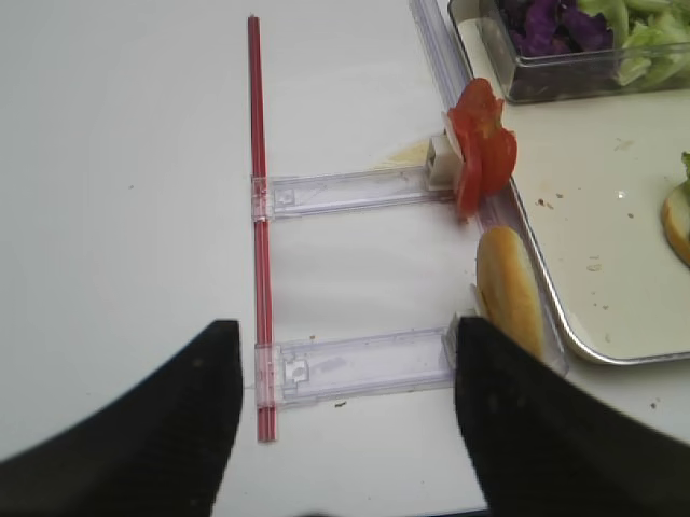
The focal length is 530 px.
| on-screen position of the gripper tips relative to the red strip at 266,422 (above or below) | above |
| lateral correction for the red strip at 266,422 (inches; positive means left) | +1.8 |
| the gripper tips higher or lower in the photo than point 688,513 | higher |
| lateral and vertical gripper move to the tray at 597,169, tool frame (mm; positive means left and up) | [-195, -33] |
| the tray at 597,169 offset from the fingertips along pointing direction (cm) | 29.4 |
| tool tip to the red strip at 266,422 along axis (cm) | 14.9 |
